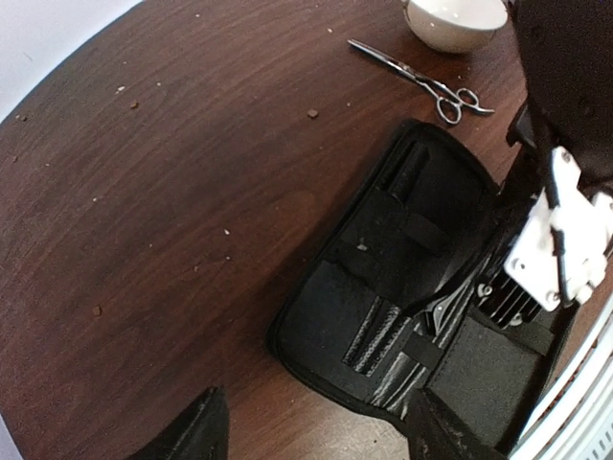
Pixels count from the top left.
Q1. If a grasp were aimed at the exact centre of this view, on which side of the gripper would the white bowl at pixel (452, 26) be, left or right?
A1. Right.

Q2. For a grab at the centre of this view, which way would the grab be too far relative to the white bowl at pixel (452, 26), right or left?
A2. Left.

